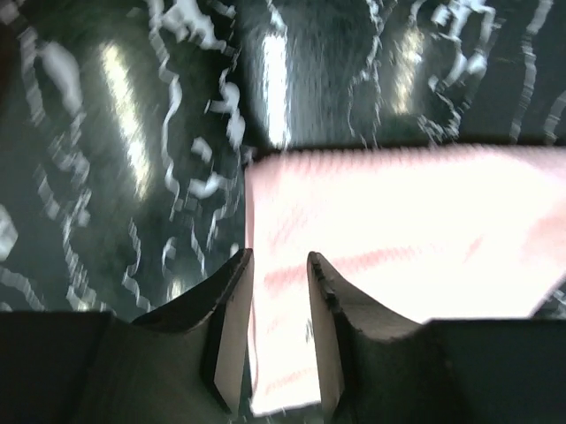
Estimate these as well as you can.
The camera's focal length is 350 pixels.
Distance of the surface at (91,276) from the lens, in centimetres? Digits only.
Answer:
20.0
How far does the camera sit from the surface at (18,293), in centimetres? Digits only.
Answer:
19.7
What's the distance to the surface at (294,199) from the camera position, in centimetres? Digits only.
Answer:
19.6
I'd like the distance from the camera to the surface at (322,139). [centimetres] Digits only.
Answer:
18.2
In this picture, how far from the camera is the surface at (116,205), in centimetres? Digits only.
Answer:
17.9
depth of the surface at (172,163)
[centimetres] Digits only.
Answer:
17.3
